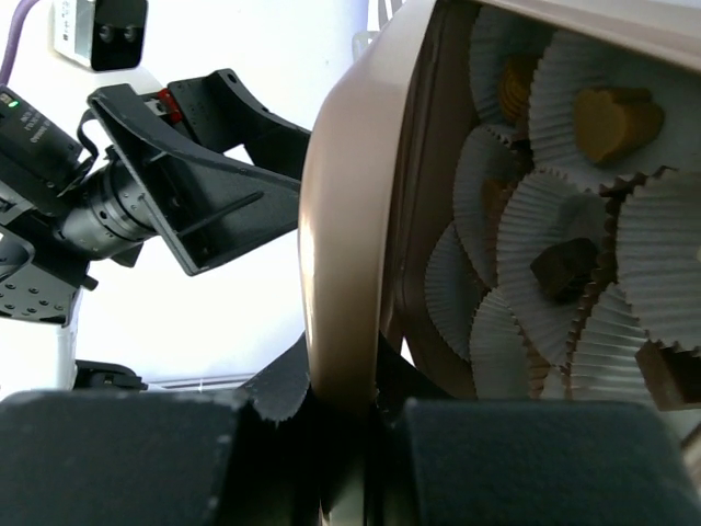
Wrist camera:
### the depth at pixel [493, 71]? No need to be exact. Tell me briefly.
Close to 204 mm.

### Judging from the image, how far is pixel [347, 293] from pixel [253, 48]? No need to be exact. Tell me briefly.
Straight line: 624 mm.

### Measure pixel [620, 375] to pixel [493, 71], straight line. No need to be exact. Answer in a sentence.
That's roughly 144 mm.

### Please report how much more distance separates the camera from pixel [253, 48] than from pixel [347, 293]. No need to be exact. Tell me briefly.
Around 527 mm, I think.

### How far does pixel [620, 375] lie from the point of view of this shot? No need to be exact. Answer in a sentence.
It's 152 mm away.

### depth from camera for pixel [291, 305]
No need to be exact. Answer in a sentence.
I'd estimate 902 mm.

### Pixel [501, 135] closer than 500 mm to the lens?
Yes.

